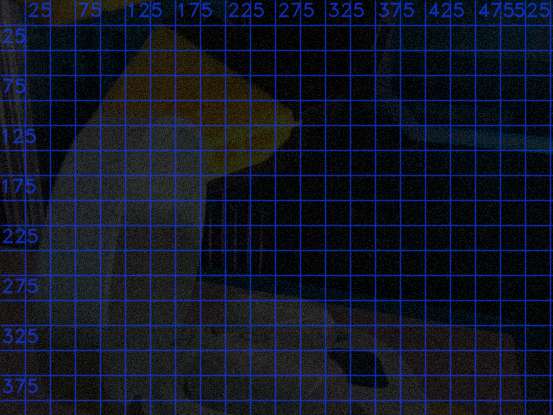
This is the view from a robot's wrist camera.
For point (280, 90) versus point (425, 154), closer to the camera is point (280, 90).
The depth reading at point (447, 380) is 21 in.
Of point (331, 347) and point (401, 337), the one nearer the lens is point (331, 347).
